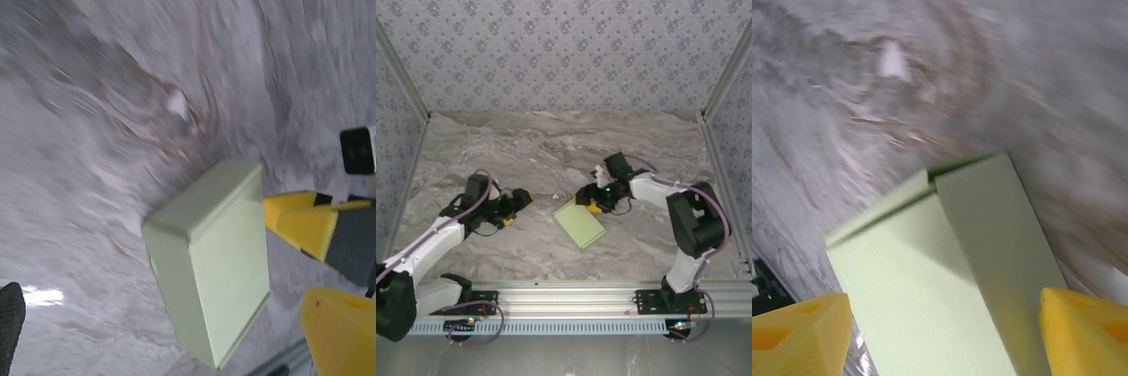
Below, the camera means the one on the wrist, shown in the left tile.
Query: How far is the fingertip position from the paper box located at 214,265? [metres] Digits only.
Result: 0.141
